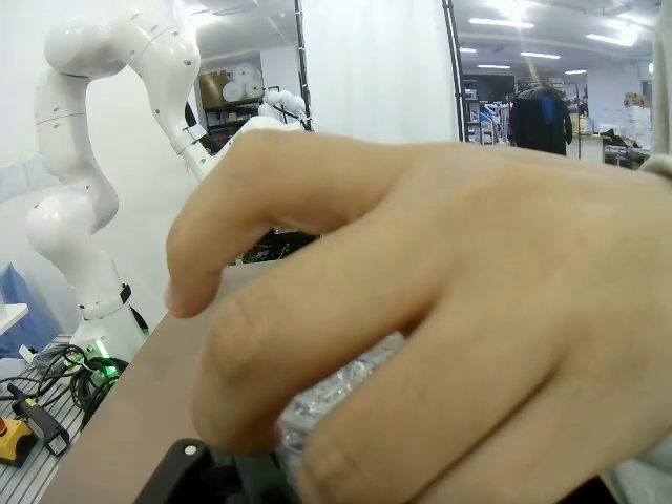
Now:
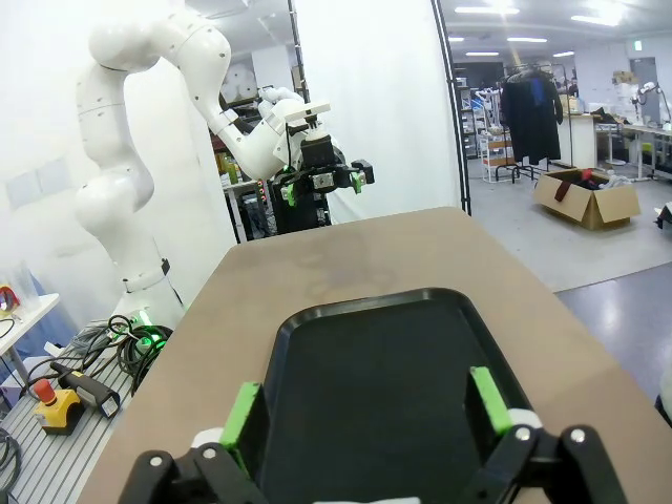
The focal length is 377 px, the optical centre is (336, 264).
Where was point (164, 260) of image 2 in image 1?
[125, 286]
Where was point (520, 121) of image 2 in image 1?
[528, 138]
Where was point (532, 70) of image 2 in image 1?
[544, 87]
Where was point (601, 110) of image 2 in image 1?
[611, 132]
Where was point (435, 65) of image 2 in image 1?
[443, 76]
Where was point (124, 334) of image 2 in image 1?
[79, 364]
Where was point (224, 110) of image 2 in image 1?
[190, 126]
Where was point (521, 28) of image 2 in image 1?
[535, 43]
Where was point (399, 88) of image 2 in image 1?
[404, 99]
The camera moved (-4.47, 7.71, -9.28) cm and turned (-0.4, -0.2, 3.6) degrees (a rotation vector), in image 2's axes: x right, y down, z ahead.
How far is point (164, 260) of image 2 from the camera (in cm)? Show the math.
In image 1: (125, 286)
Lens distortion: too large to triangulate
Depth by eye: about 79.8 cm
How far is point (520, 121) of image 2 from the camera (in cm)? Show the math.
In image 1: (528, 138)
Lens distortion: too large to triangulate
Depth by eye: about 376.0 cm
